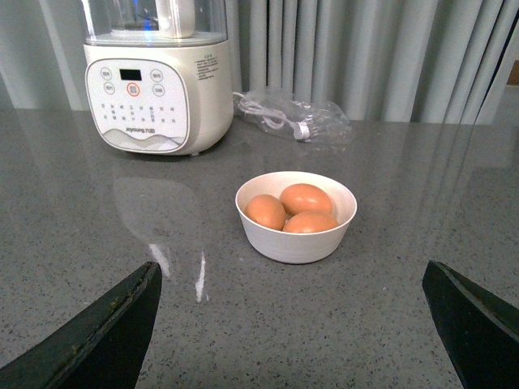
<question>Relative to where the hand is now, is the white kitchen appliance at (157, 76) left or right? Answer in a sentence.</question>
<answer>To center on the white kitchen appliance at (157, 76), the arm must translate left.</answer>
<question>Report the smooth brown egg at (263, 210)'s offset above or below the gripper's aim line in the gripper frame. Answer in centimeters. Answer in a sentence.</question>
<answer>The gripper's vertical error to the smooth brown egg at (263, 210), expressed in its own frame, is 9.6 cm down.</answer>
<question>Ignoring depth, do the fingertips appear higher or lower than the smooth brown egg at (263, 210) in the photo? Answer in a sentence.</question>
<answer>The fingertips are lower in the photo.</answer>
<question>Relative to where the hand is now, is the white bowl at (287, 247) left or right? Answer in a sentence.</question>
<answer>To center on the white bowl at (287, 247), the arm must translate right.</answer>
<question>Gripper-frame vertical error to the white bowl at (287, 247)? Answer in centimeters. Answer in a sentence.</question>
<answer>The up/down offset of the white bowl at (287, 247) from the tool axis, in the gripper's frame, is 11.1 cm down.</answer>
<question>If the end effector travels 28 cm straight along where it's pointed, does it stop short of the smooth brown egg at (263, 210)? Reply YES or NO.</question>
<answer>NO</answer>
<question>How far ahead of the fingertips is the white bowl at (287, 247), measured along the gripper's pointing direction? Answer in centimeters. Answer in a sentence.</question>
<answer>The forward offset of the white bowl at (287, 247) from the gripper's fingertips along the tool axis is 15.0 cm.</answer>
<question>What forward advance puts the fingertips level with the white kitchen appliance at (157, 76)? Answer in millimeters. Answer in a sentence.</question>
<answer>The approach depth from the fingertips to the white kitchen appliance at (157, 76) is about 372 mm.</answer>
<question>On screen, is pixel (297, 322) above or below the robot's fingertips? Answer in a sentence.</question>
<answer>Pixel (297, 322) appears below the robot's fingertips in the frame.</answer>
